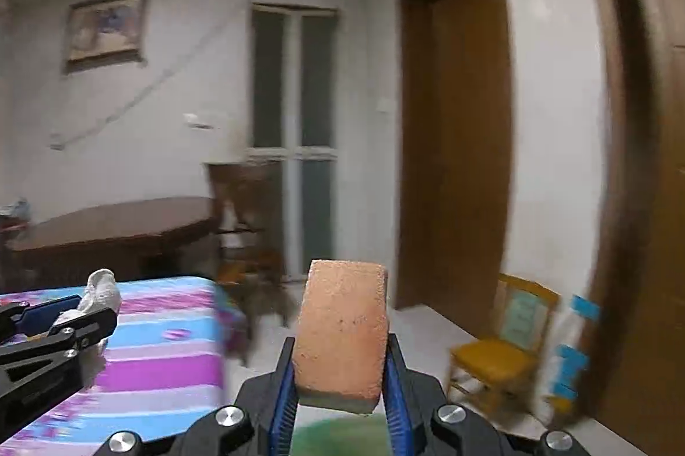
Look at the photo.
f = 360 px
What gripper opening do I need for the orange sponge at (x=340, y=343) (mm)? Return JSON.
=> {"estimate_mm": 30}
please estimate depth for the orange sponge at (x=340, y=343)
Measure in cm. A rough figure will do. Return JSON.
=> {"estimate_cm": 11}
